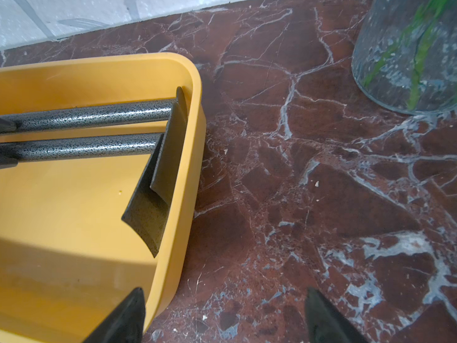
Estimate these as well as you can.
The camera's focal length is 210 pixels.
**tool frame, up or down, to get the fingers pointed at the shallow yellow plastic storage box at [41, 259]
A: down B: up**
A: down

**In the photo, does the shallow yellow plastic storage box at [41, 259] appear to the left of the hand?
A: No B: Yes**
B: Yes

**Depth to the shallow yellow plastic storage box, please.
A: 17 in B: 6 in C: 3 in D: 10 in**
D: 10 in

